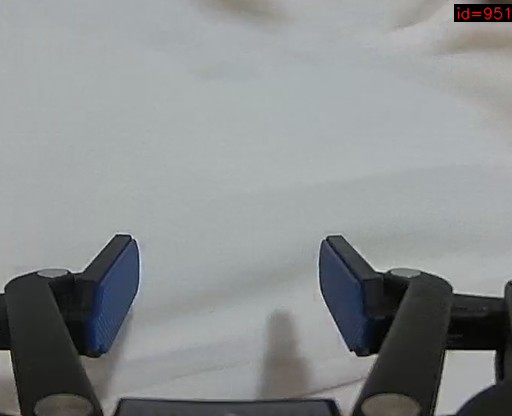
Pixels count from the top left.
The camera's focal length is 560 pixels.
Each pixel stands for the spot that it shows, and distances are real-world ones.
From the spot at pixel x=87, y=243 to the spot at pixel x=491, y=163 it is 19 cm.
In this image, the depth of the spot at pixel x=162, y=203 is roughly 21 cm.
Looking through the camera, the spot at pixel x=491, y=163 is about 25 cm away.
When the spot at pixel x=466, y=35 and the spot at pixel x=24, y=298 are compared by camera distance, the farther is the spot at pixel x=466, y=35.
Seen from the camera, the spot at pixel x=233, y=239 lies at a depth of 20 cm.
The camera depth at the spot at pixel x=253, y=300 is 19 cm.
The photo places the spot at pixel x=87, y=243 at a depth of 20 cm.
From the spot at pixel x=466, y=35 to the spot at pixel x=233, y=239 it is 21 cm.
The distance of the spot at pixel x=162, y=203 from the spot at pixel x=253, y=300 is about 5 cm.
